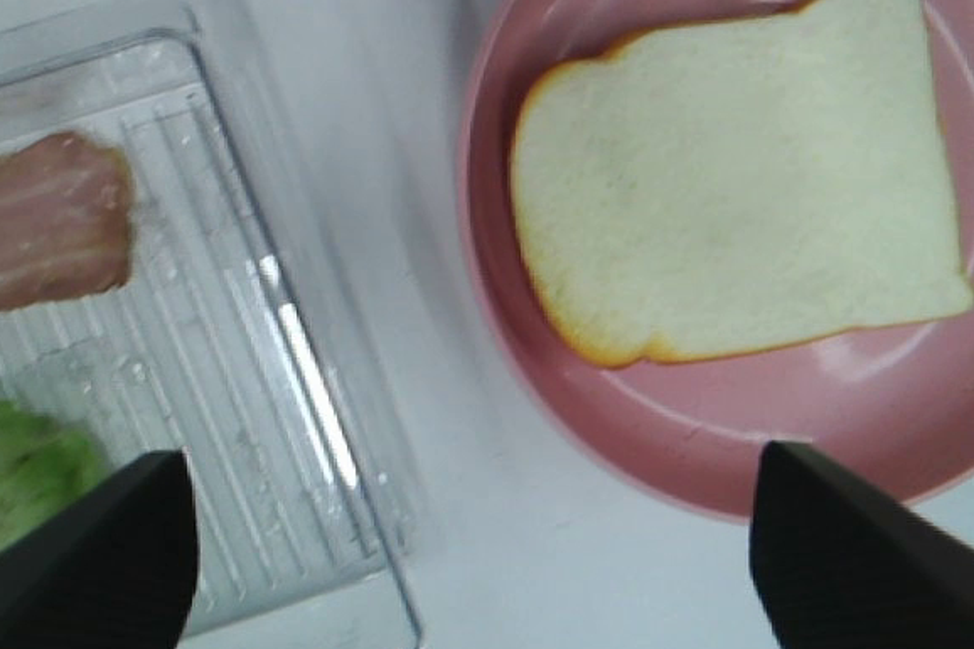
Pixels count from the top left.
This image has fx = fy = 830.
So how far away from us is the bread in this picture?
about 24.6 cm
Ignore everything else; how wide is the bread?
about 12.9 cm
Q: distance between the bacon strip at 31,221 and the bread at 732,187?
about 21.0 cm
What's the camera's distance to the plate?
about 27.8 cm
